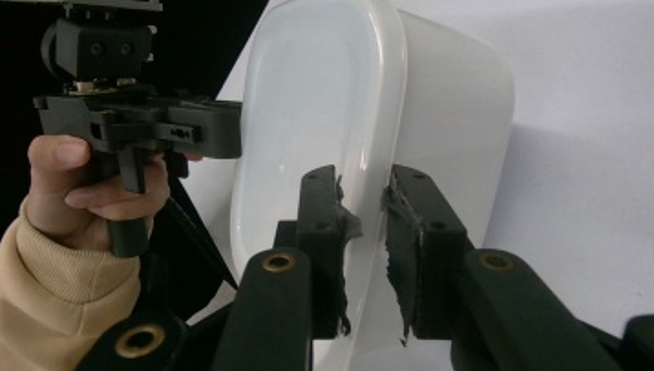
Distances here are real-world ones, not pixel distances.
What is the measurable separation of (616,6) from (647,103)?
1.87 inches

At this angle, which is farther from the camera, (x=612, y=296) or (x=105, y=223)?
(x=105, y=223)

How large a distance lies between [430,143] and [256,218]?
98 mm

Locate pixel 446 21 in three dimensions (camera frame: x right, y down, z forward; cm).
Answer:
(7.0, -9.6, 22.7)

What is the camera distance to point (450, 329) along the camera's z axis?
7.7 centimetres

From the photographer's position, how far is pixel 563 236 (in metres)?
0.142

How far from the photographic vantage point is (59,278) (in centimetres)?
26.9

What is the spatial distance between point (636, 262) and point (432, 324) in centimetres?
8.9

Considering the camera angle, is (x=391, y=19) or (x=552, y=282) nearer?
(x=391, y=19)

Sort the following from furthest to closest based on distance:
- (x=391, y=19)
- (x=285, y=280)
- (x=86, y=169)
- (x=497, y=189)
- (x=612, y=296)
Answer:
(x=86, y=169)
(x=497, y=189)
(x=612, y=296)
(x=391, y=19)
(x=285, y=280)

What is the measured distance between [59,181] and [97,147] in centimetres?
5.2

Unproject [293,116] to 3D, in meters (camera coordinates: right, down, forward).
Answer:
(-0.014, -0.028, 0.162)

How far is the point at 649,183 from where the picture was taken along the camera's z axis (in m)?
0.127

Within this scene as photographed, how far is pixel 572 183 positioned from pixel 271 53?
0.436 ft

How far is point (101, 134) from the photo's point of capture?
0.656ft

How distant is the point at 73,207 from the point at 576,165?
275mm

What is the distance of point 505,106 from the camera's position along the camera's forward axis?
0.480 feet

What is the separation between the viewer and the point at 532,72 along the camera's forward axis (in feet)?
0.569

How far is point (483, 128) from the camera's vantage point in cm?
13.7

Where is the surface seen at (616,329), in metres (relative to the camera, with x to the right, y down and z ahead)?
(0.089, 0.045, 0.122)

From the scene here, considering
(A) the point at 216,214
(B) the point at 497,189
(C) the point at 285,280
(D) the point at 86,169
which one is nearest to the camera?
(C) the point at 285,280

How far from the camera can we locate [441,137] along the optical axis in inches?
4.66

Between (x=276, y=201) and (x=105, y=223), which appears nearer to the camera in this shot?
(x=276, y=201)
